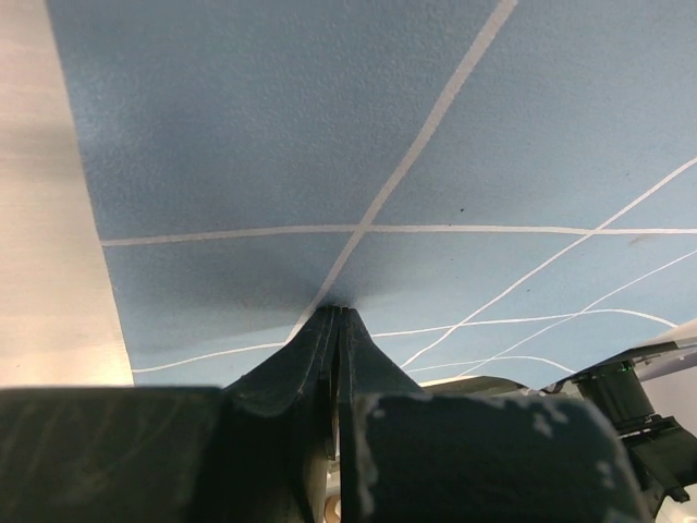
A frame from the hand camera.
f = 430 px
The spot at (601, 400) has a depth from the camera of 18.0 inches.
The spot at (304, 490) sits 2.8 inches from the camera.
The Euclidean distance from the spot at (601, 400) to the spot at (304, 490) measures 19.3 inches.
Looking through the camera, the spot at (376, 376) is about 3.4 inches away.
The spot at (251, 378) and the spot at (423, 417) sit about 2.2 inches from each other.
